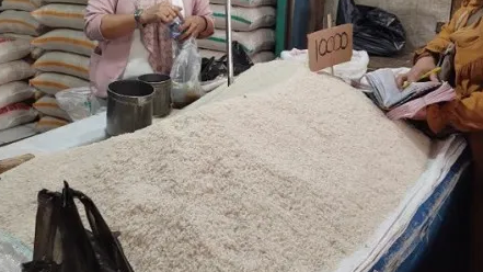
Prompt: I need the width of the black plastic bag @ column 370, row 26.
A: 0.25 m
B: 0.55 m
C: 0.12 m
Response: A

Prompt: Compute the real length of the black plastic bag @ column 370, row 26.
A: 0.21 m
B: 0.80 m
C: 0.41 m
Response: C

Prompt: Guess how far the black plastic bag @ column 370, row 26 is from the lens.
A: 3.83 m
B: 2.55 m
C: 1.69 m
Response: A

